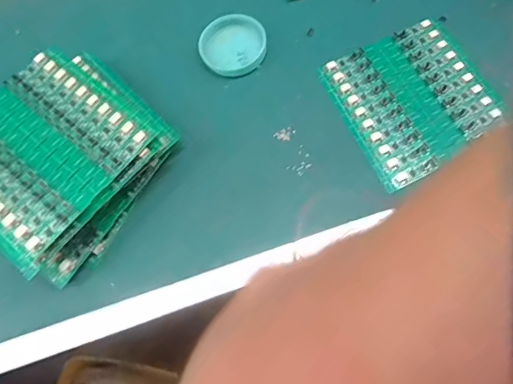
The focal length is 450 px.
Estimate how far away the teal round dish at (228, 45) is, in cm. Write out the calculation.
Edges: (197, 45), (267, 45)
Real size ≈ 6.9 cm
Apparent size = 267 - 197 = 70 px
Distance = focal length · real size / apparent size = 450 · 6.9 / 70 = 44.4 cm
